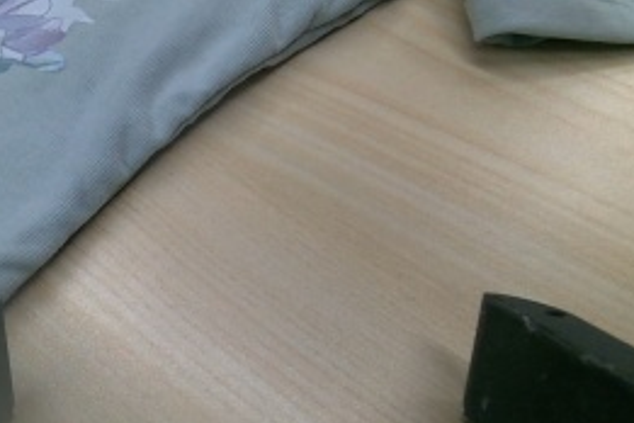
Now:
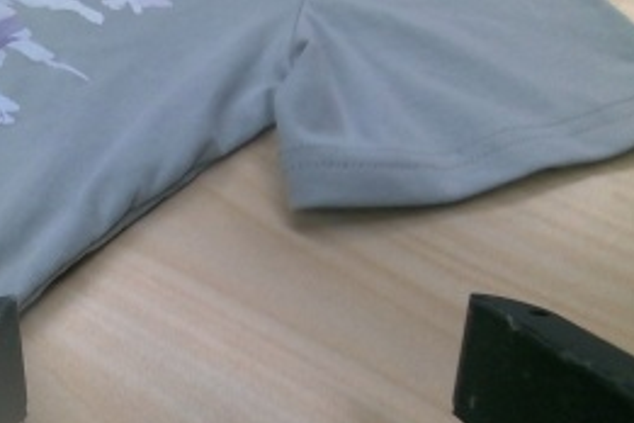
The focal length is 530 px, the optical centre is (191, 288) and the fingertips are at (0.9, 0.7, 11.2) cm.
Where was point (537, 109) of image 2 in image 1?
out of view
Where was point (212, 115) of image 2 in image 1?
out of view
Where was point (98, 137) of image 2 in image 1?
out of view
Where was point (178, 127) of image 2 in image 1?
out of view
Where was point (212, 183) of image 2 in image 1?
[382, 20]
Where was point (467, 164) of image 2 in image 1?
out of view
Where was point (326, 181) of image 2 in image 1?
[522, 4]
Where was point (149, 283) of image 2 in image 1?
[328, 103]
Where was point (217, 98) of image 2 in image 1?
out of view
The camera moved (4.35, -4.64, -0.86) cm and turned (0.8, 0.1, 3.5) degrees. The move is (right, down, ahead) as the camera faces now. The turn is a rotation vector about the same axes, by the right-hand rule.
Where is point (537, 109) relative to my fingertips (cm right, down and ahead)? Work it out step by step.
In image 1: out of view, so can't triangulate
Depth ≈ 17.1 cm
Right of the camera = (x − centre x) × depth / focal length = (537 − 191) × 17.1 / 530 = 11.2 cm
Down from the camera = (y − centre y) × depth / focal length = (109 − 288) × 17.1 / 530 = -5.8 cm
From the fingertips = (right, down, depth) − fingertips = (11.2, -5.8, 17.1) − (0.9, 0.7, 11.2) = (10.3, -6.5, 5.9) cm
Between the fingers? no
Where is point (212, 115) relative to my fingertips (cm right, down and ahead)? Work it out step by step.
In image 1: out of view, so can't triangulate
Depth ≈ 16.0 cm
Right of the camera = (x − centre x) × depth / focal length = (212 − 191) × 16.0 / 530 = 0.6 cm
Down from the camera = (y − centre y) × depth / focal length = (115 − 288) × 16.0 / 530 = -5.2 cm
From the fingertips = (right, down, depth) − fingertips = (0.6, -5.2, 16.0) − (0.9, 0.7, 11.2) = (-0.3, -5.9, 4.8) cm
Between the fingers? no
